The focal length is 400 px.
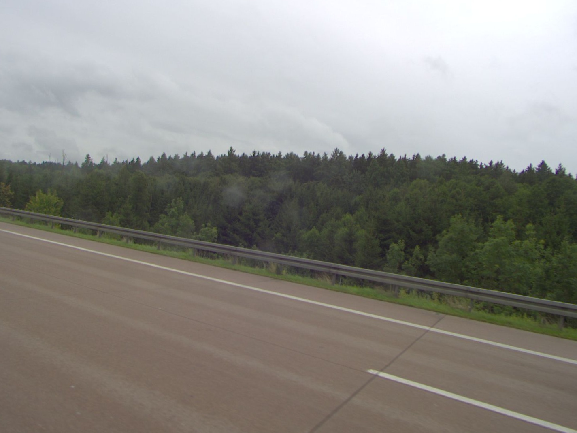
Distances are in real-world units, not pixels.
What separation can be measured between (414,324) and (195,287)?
4.82 metres

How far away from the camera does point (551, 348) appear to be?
805 centimetres

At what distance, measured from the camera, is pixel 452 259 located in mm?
30998

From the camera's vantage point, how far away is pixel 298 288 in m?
11.7

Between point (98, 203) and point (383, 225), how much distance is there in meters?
53.3

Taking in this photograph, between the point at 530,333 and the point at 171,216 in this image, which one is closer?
the point at 530,333

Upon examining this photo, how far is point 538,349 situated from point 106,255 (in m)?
12.0

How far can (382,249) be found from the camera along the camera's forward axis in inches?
1800

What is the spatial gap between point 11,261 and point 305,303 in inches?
272

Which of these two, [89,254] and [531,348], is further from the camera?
[89,254]

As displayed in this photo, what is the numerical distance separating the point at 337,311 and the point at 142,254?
29.5 feet

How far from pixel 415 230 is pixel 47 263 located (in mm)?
40965

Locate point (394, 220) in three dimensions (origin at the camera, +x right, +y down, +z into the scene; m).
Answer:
(12.17, 0.52, 47.01)

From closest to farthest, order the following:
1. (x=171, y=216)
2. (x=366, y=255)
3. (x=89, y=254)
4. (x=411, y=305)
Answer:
(x=411, y=305) < (x=89, y=254) < (x=366, y=255) < (x=171, y=216)

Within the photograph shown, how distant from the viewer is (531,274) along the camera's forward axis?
29.8 meters

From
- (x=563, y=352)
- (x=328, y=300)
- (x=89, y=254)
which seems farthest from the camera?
(x=89, y=254)

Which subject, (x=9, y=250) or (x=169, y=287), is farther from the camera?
(x=9, y=250)

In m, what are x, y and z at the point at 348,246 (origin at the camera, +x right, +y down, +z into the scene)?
(7.15, 3.52, 48.25)

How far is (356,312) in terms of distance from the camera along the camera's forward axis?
8900 millimetres

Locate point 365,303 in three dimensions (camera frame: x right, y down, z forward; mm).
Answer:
(2000, 2203, 10593)

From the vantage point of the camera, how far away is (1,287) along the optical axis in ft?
20.7

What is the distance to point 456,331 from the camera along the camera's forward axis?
837 cm

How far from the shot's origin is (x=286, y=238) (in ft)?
172
